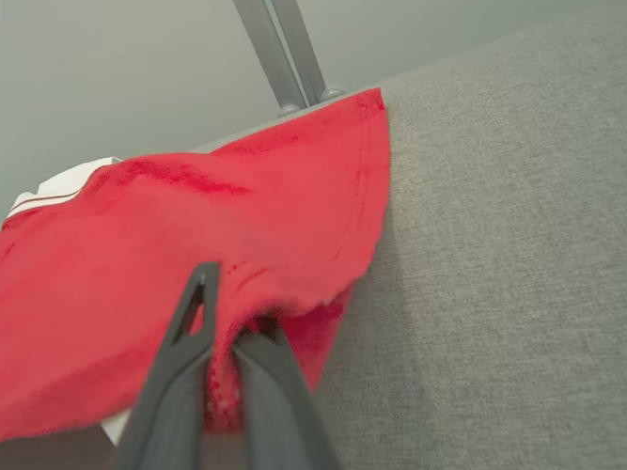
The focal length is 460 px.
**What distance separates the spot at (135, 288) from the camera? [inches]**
9.4

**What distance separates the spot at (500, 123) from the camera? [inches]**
11.7

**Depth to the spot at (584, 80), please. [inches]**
12.0

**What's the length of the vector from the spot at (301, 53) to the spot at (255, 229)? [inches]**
19.4

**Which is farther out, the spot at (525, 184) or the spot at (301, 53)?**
spot at (301, 53)

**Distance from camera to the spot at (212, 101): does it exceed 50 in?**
no

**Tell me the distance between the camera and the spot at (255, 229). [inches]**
9.7

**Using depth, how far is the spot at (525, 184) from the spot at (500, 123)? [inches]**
2.3

